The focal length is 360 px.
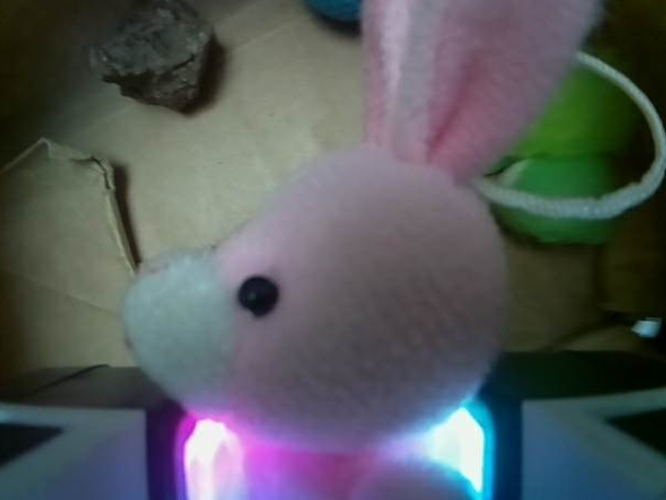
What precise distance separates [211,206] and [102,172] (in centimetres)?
4.0

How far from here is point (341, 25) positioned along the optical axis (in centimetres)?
12.2

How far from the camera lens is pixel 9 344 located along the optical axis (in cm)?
12.4

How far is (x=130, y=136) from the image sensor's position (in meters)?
0.122

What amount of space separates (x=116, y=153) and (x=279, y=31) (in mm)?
71

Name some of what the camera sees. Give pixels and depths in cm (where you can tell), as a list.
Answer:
- brown rock (154, 49): 10.1 cm
- green toy (570, 157): 11.0 cm
- pink bunny (346, 321)

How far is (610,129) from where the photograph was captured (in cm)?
10.7

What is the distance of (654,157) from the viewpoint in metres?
0.111

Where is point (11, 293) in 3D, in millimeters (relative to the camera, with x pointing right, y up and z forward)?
(-122, -16, 123)

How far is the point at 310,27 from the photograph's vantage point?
121 millimetres

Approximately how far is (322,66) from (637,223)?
0.123 m

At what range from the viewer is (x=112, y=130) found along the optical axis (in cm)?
12.1

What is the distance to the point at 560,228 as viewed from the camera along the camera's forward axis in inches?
4.66

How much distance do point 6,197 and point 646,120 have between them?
0.221 meters

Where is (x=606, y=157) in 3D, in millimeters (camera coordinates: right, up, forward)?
(85, 29, 110)
